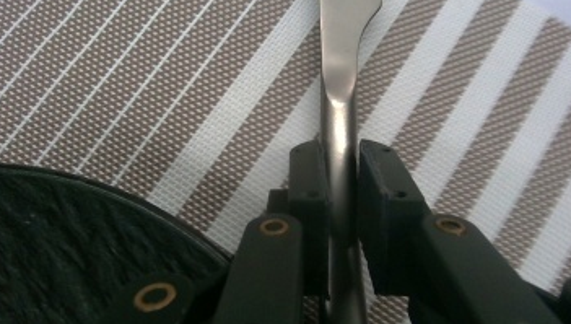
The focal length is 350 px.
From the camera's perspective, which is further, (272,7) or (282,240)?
(272,7)

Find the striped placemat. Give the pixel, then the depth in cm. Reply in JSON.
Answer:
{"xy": [127, 77], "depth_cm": 12.3}

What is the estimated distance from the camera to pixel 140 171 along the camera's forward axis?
0.119 meters

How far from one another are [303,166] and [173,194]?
0.052 m

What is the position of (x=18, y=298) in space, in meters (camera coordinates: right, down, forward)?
(-0.073, 0.038, 0.103)

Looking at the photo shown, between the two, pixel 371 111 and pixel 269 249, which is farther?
pixel 371 111

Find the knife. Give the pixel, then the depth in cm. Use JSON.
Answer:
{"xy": [345, 61], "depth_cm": 9.7}

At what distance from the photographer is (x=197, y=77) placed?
12.2 centimetres

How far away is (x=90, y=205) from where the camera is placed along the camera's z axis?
96mm

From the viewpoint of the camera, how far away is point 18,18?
5.03 inches

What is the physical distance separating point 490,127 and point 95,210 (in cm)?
12.3

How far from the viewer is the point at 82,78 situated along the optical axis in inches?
4.87

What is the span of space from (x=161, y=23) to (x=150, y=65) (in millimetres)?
16

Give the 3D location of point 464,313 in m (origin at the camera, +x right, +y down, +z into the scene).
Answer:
(0.026, 0.022, 0.050)

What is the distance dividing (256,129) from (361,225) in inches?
1.96

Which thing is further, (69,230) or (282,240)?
(69,230)

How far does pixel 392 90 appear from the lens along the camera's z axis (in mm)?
118

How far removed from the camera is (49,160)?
0.121m

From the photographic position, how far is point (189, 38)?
0.123 meters
